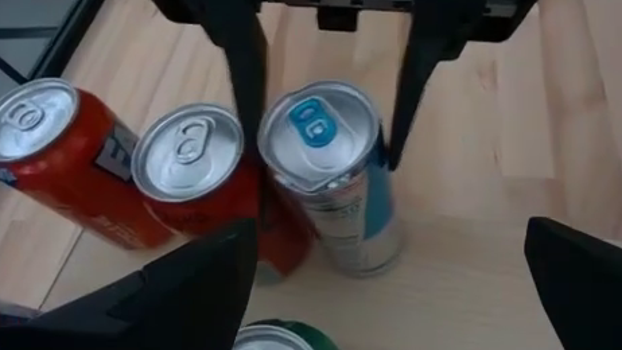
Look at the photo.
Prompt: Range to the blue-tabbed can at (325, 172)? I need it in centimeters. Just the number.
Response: 17.4

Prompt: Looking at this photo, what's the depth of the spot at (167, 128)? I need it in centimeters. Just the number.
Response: 21.9

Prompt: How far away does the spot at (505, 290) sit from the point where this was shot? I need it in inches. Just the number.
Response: 10.2

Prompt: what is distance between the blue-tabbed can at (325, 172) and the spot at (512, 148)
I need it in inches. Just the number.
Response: 9.5

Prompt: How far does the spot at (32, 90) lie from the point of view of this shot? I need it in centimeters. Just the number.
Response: 25.6

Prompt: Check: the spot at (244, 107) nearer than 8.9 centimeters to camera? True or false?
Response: False

